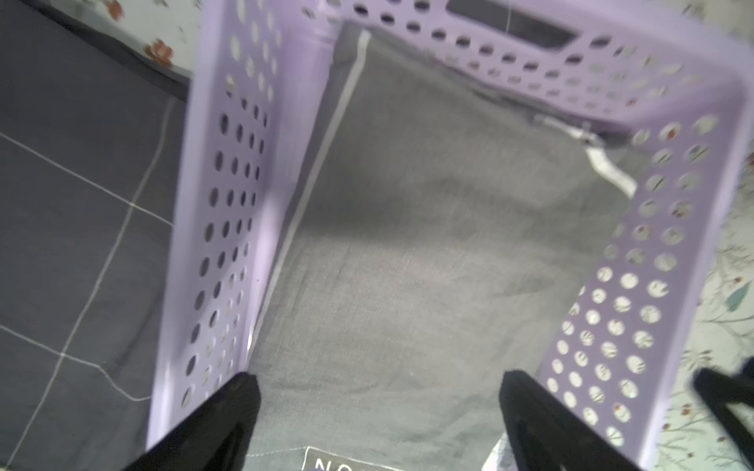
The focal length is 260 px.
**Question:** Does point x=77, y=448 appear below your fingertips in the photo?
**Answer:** yes

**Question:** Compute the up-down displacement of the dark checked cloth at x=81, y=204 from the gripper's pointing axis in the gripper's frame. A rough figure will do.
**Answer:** up by 3 centimetres

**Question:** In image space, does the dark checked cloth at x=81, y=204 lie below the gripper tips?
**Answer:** no

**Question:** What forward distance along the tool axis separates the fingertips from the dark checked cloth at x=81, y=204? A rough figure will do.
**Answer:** around 9 centimetres

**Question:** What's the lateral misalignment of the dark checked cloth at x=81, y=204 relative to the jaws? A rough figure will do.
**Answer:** left by 18 centimetres

